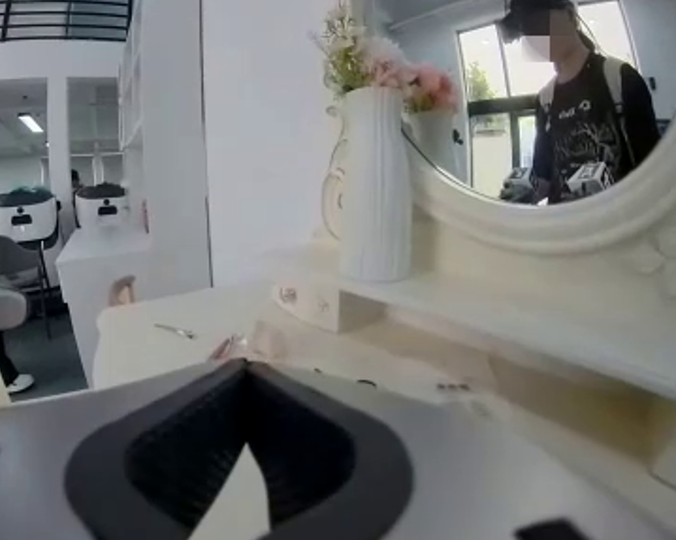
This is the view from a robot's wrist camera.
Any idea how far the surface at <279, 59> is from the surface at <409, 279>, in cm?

approximately 56.2 cm

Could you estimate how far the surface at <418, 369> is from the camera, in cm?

approximately 34.5 cm

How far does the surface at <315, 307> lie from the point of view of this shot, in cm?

approximately 42.8 cm

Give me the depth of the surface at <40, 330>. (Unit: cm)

approximately 137.7 cm

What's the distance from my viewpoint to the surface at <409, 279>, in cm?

approximately 37.5 cm

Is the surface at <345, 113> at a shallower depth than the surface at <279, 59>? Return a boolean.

true

